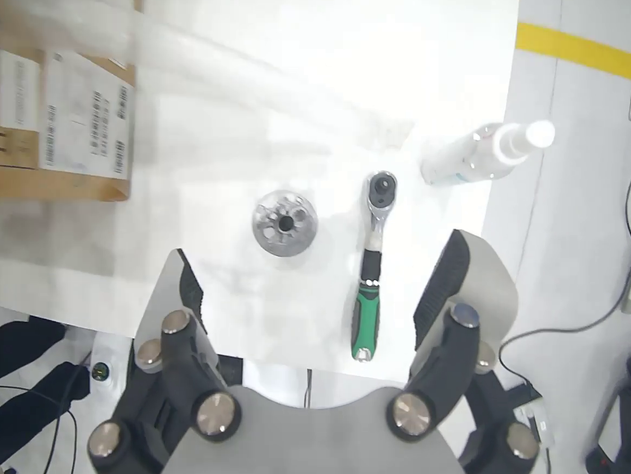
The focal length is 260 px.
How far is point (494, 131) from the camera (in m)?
0.153
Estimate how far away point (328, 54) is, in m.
0.262
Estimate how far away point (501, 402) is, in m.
0.073
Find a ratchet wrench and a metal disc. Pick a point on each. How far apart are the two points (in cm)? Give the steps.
Ratchet wrench: at (364, 316), depth ≈ 27.8 cm
Metal disc: at (270, 232), depth ≈ 23.3 cm
Difference across the image ≈ 12.8 cm
Depth difference = 27.8 - 23.3 = 4.5 cm
Total distance = √(difference across the image² + depth difference²) = √(12.8² + 4.5²) = 13.6 cm
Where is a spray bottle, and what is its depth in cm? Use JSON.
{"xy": [464, 159], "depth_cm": 18.3}
